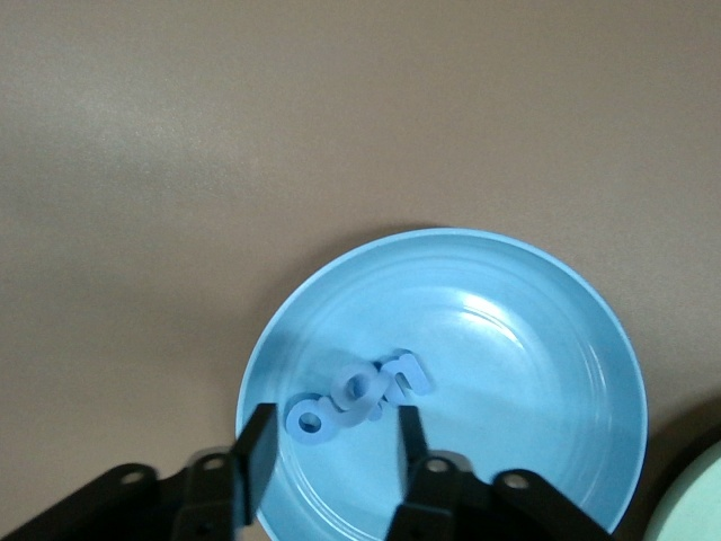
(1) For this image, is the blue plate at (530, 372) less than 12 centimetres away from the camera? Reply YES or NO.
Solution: NO
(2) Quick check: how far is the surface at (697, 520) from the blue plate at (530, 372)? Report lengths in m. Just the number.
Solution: 0.117
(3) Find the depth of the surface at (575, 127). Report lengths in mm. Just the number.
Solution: 218
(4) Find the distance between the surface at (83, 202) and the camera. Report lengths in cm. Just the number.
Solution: 22.1
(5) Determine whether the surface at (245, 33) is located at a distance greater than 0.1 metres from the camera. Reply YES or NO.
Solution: YES
